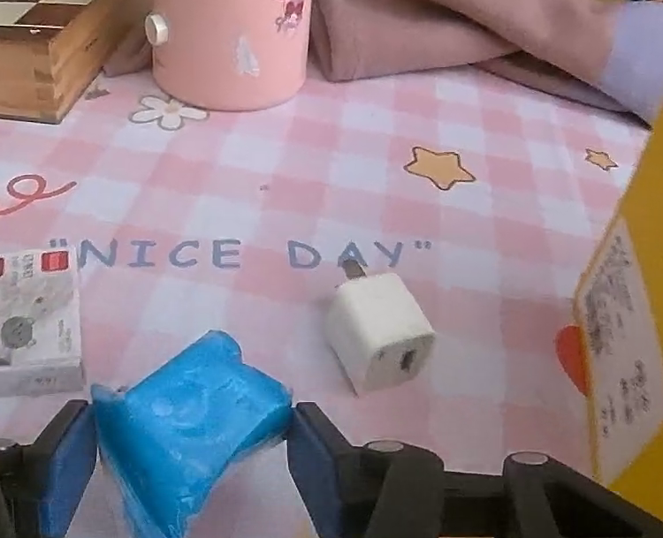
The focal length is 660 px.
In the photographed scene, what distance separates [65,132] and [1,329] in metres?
0.14

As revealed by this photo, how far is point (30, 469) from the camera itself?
0.09 metres

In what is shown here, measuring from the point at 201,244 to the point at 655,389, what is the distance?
0.573 feet

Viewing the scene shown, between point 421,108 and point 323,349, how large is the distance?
0.18 metres

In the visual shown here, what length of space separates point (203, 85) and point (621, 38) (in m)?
0.26

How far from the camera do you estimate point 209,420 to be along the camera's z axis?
4.86 inches

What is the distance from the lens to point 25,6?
1.000 ft

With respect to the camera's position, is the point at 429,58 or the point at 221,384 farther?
the point at 429,58

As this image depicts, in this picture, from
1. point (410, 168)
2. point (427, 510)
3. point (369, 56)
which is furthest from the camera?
point (369, 56)

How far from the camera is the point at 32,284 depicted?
0.21 m

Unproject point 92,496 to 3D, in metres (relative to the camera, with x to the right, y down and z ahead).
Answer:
(-0.067, 0.067, 0.174)

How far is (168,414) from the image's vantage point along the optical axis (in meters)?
0.12

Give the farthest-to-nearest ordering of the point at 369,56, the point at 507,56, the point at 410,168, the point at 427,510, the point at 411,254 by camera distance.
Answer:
the point at 507,56 > the point at 369,56 > the point at 410,168 > the point at 411,254 > the point at 427,510

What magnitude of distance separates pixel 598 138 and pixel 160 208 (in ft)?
0.86

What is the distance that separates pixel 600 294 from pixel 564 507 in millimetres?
170

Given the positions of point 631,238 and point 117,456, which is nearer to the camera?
point 117,456

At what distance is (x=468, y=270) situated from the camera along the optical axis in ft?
0.89

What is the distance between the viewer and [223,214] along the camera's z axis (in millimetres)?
272

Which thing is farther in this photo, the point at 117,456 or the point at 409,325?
the point at 409,325

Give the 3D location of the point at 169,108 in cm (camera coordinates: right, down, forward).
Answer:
(-8.2, -8.4, 32.9)

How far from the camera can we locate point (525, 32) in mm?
377

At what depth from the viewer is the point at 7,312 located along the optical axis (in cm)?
19.8

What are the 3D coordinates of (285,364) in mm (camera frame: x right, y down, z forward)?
(-15, 32, 221)
